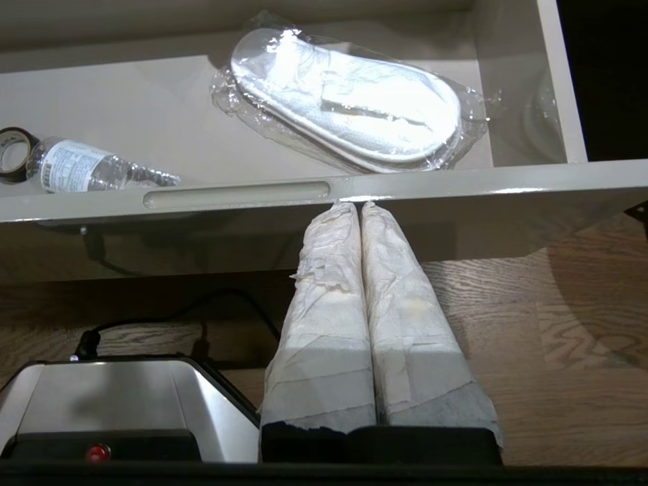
Input: If I'm looking through this camera, how far away is pixel [436, 35] (mm)?
Output: 538
Input: With pixel [165, 141] as zero, what's the depth of pixel [7, 329] (mm)?
Output: 339
Input: State how much farther from the camera pixel [220, 391] is than pixel [325, 82]. Report lengths in mm.
Output: 93
Input: Report the depth value at pixel [243, 72]. Report lengths in mm.
Output: 514
Input: Give me the range from the camera to pixel [408, 50]. Report lengths in mm.
Output: 536
